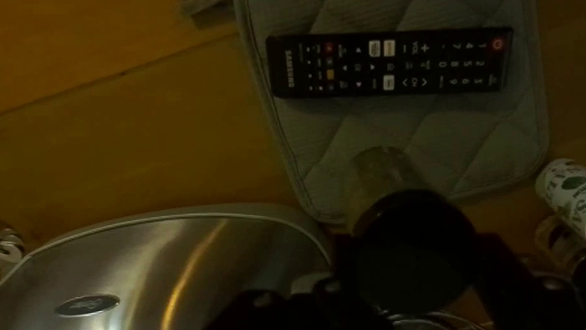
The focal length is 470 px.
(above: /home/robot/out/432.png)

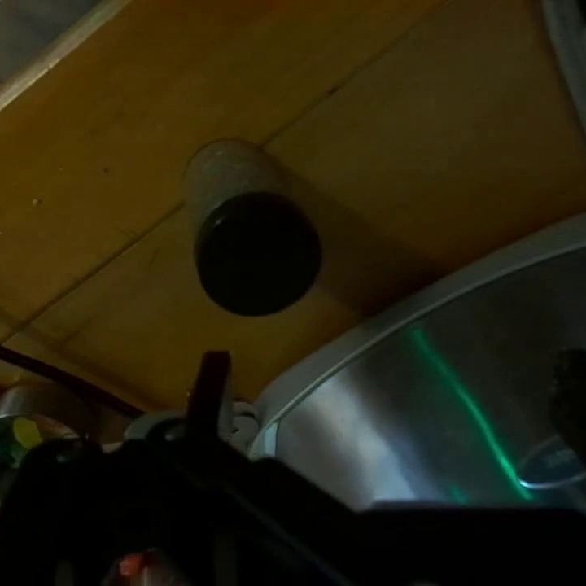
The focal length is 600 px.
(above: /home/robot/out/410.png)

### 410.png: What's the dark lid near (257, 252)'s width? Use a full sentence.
A grasp on the dark lid near (257, 252) requires a jaw opening of about 0.044 m.

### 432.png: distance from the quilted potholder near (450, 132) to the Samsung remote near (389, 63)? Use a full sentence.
The distance from the quilted potholder near (450, 132) to the Samsung remote near (389, 63) is 0.078 m.

